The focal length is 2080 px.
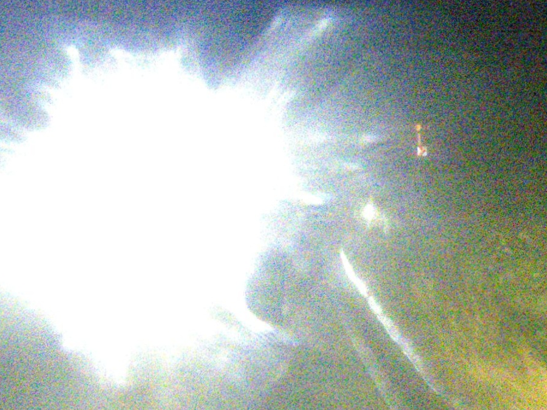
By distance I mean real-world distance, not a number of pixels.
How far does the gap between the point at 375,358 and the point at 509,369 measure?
583cm

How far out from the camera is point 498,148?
3499 cm

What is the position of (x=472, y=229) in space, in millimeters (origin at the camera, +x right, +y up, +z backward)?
(3062, -372, -32048)

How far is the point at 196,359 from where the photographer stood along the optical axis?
56.2 feet

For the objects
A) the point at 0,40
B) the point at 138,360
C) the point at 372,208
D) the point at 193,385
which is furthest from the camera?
the point at 372,208

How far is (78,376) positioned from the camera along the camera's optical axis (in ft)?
51.7

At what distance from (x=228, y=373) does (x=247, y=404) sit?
1971 mm

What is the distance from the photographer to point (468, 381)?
14315mm

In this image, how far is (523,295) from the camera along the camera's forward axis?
20.1 m

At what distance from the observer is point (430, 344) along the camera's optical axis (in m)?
17.3

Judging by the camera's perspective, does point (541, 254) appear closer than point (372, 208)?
Yes

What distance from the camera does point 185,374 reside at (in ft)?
51.0

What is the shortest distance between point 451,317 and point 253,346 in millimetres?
1813

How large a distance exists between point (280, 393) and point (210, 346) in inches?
156

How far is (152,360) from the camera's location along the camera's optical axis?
17128 millimetres

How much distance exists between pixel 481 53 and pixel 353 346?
2186cm

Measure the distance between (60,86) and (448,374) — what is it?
1850 inches

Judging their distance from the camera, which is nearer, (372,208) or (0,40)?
(0,40)

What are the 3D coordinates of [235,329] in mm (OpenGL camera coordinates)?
(-371, -1200, -20137)

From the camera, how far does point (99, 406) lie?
13.5 meters

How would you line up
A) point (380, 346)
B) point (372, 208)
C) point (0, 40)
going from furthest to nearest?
point (372, 208), point (0, 40), point (380, 346)

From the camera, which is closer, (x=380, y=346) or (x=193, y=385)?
(x=193, y=385)

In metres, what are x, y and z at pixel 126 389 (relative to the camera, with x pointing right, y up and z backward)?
(-1.05, -1.32, -14.91)
